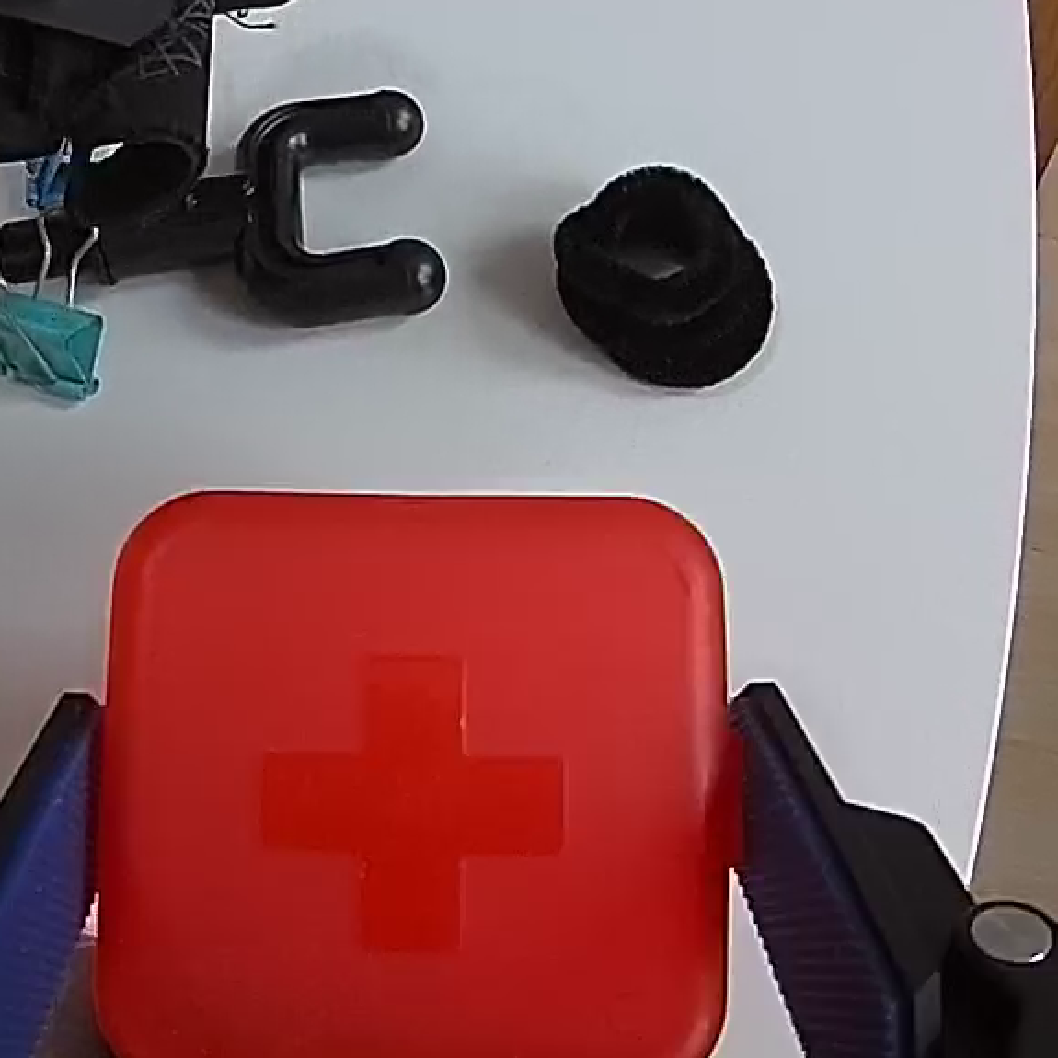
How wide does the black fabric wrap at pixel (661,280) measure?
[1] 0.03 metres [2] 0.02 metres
[1] 0.03 metres
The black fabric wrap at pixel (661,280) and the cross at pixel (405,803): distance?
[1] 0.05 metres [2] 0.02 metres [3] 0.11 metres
[3] 0.11 metres
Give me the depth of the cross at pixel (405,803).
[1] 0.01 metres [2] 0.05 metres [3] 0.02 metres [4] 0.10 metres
[4] 0.10 metres
